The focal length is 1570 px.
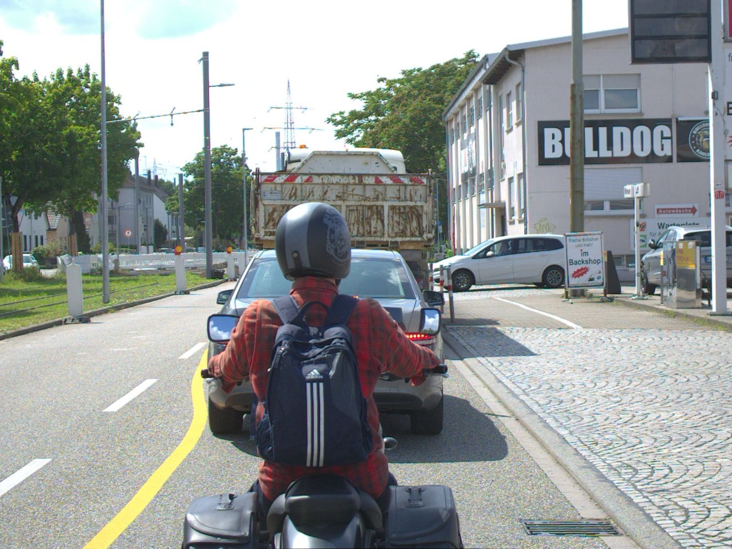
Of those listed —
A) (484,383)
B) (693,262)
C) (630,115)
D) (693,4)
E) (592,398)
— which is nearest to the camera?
(592,398)

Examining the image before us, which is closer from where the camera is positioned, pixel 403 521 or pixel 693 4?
pixel 403 521

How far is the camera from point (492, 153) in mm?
67955

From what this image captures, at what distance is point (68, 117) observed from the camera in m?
73.7

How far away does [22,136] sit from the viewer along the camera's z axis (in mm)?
71315

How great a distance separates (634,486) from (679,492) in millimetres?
342

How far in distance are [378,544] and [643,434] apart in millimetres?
7594

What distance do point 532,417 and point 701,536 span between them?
552 centimetres

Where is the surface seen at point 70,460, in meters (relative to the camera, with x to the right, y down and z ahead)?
(-2.10, 1.31, 11.15)

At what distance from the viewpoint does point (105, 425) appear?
13.1 meters

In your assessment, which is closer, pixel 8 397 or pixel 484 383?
pixel 8 397

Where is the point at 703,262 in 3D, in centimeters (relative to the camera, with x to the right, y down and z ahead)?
(682, -24, 3162)

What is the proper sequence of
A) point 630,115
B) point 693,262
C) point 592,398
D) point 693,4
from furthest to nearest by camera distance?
point 630,115, point 693,262, point 693,4, point 592,398

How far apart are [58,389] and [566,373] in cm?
555

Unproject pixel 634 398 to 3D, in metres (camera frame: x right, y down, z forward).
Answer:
(2.51, 1.16, 14.68)

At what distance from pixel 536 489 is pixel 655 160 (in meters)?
40.8

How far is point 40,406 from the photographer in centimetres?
1480

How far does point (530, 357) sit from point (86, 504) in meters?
11.2

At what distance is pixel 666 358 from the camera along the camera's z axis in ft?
61.1

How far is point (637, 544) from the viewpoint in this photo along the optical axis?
8.19 metres

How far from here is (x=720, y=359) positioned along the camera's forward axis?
714 inches

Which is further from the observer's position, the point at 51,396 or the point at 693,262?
the point at 693,262

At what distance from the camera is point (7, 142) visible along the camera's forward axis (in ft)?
236
